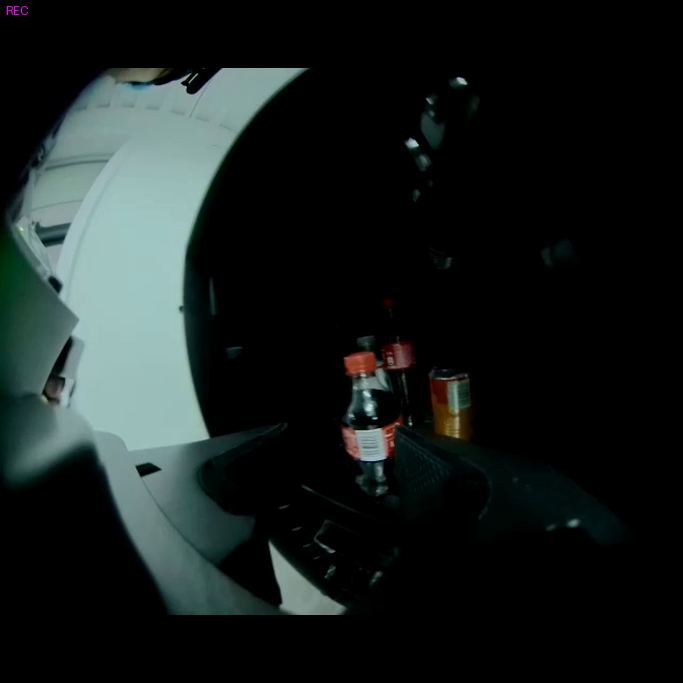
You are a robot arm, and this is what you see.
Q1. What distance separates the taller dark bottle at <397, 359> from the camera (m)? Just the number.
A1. 0.257

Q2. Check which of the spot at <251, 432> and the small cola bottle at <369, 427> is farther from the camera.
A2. small cola bottle at <369, 427>

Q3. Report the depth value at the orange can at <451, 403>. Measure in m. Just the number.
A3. 0.171

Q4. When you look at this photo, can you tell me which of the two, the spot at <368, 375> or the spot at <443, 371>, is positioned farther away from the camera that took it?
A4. spot at <443, 371>

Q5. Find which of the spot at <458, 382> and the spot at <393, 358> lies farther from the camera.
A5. spot at <393, 358>

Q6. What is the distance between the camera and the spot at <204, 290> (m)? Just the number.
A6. 0.175

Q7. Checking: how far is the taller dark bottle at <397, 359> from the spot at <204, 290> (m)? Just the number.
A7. 0.306

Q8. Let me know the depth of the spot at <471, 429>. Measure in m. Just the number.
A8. 0.162

